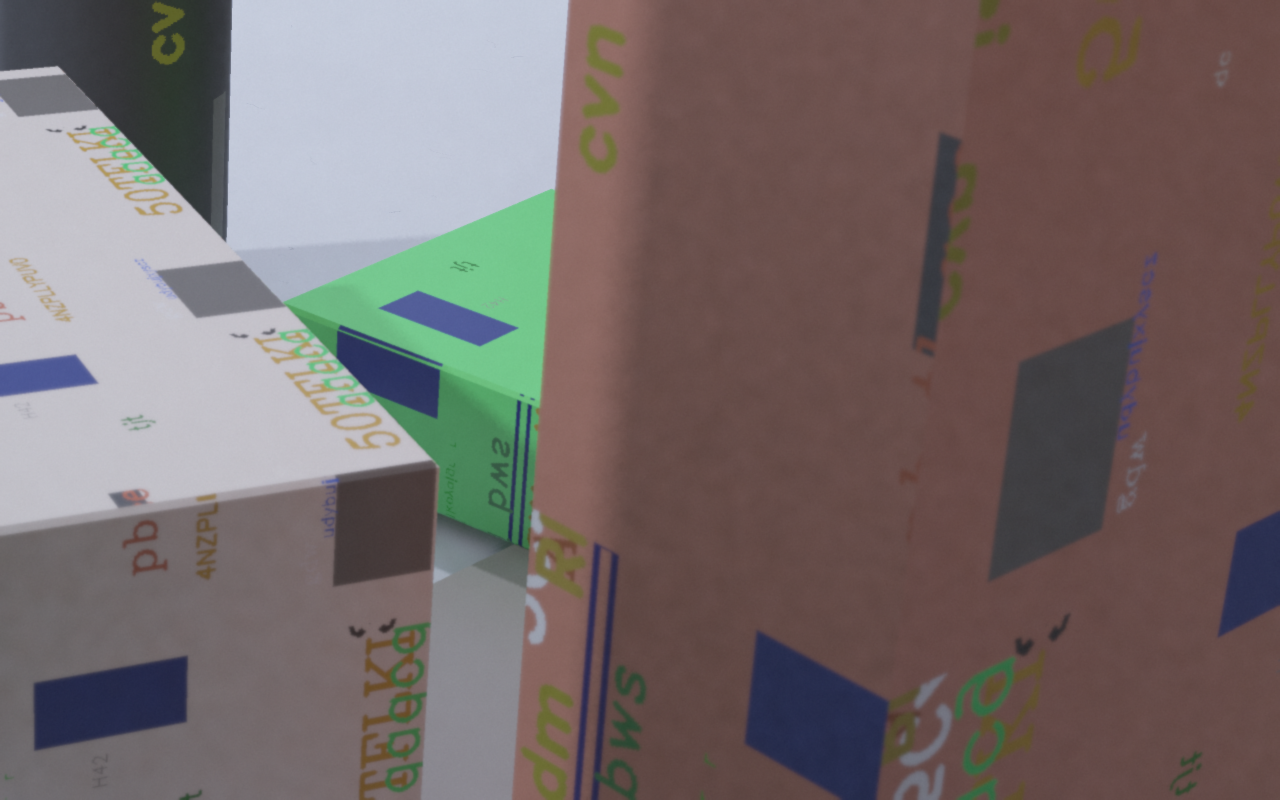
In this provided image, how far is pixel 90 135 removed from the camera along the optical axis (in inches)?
18.85

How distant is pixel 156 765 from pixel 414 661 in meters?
0.035

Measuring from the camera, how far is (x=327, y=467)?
0.383m

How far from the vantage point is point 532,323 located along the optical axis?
53.2cm

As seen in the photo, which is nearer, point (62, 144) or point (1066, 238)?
point (1066, 238)

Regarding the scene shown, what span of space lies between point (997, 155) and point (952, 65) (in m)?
0.012

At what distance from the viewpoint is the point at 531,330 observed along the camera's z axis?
52.9cm

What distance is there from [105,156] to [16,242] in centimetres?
3.6

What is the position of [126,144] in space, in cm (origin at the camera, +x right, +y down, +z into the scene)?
(-7.9, -3.9, 47.7)

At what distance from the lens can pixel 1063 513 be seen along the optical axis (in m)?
0.336

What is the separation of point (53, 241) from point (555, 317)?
0.396 feet

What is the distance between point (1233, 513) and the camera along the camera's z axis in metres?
0.364

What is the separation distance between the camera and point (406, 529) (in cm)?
38.8

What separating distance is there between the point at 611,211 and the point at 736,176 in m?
0.020

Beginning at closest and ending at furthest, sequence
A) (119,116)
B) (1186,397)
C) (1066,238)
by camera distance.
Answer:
(1066,238) < (1186,397) < (119,116)

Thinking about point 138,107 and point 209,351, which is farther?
point 138,107

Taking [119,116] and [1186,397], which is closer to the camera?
[1186,397]

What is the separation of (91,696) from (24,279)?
0.075 meters

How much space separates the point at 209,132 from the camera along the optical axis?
22.56 inches

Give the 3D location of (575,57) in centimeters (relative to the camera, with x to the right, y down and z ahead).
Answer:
(-0.7, -3.7, 33.3)

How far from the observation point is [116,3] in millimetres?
550

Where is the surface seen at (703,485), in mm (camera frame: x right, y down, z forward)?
(7, 9, 335)

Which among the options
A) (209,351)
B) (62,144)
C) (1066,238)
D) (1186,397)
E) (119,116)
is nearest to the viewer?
(1066,238)
